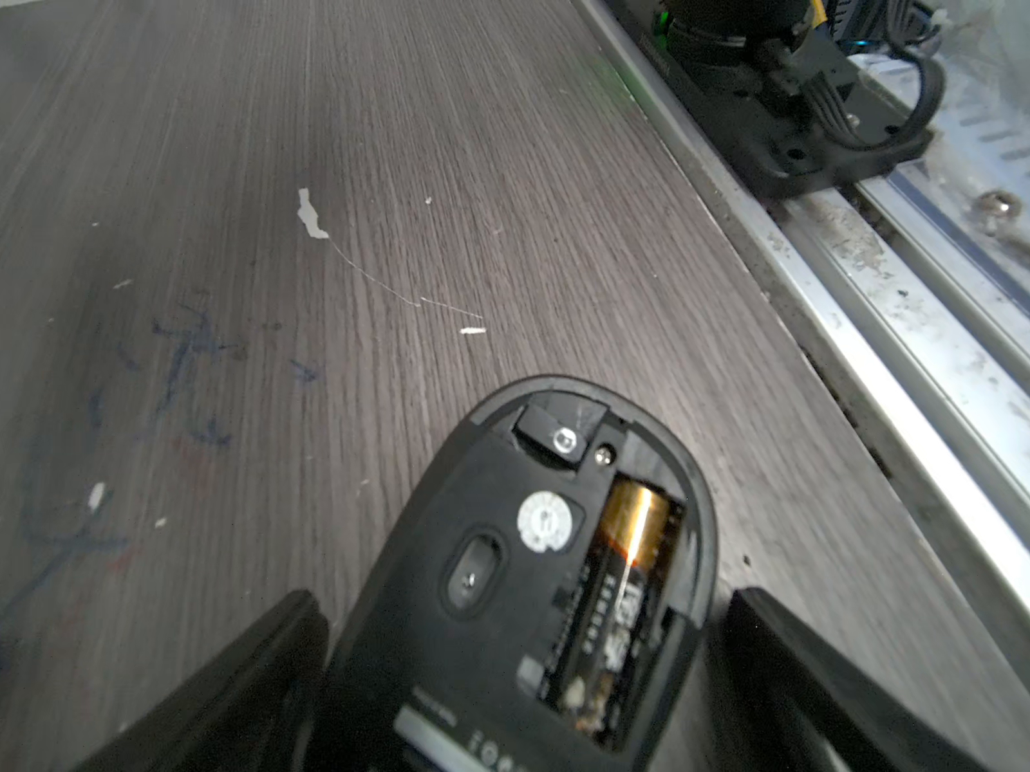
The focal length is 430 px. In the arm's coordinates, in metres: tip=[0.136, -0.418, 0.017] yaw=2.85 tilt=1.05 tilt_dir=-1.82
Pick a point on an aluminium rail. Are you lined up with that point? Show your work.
Aluminium rail: at (959, 373)
Where the gripper would land if it went straight down: (518, 614)
Gap right in the image ≈ 0.127 m
Gap up in the image ≈ 0.057 m
Image right, in the arm's axes = (cos(yaw), sin(yaw)) = (cos(2.85), sin(2.85)) = (-0.958, 0.287)
Image up, in the arm's axes = (-sin(yaw), cos(yaw)) = (-0.287, -0.958)
Move = gap right × image right + gap up × image up = 0.127 × (-0.958, 0.287) + 0.057 × (-0.287, -0.958) = (-0.138, -0.018) m
New position = tip + move = (0.136, -0.418) + (-0.138, -0.018) = (-0.002, -0.436) m
Distance to move = √((-0.138)² + (-0.018)²) = 0.139 m
Lined up (within 0.02 m)? 0.139 ≥ 0.02, so no
